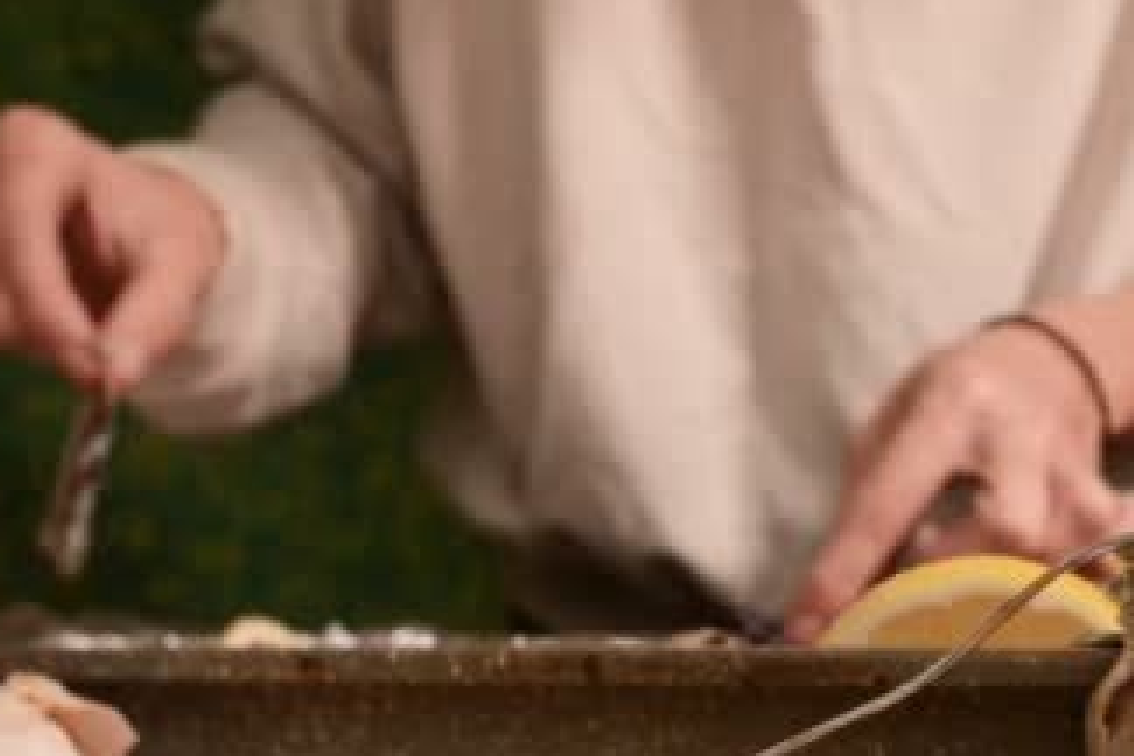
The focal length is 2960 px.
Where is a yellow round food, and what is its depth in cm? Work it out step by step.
Location: (967, 603)
Edges: (827, 628), (1114, 603)
Size in pixels = sqrt((1114 - 827)^2 + (628 - 603)^2) = 288 px
Physical size: about 5.8 cm
Distance from the camera = focal length * physical size / size in pixels = 2960 * 5.8 / 288 = 59.6 cm
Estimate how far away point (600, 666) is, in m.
0.582
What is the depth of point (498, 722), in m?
0.605
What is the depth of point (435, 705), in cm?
61.1
